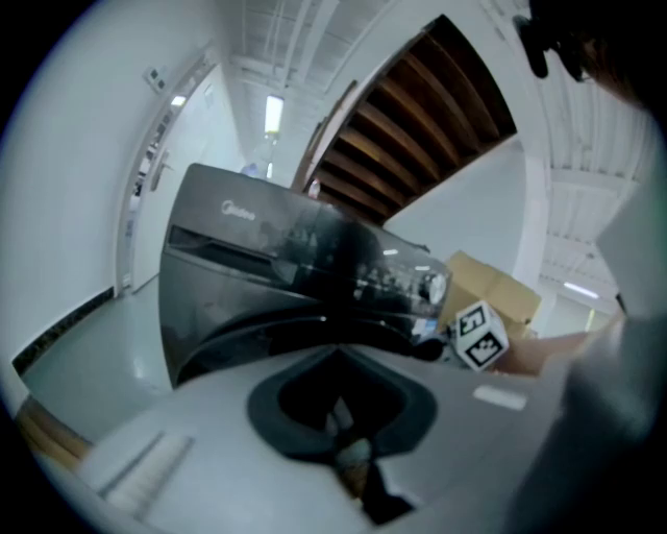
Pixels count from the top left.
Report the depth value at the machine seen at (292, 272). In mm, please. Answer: Around 207 millimeters.
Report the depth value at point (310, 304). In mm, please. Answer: Around 222 millimeters.
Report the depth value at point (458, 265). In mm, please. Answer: Around 766 millimeters.
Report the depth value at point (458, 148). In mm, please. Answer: Around 1137 millimeters.
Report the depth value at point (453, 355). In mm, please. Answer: Around 208 millimeters.
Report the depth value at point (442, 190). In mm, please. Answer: Around 1495 millimeters.
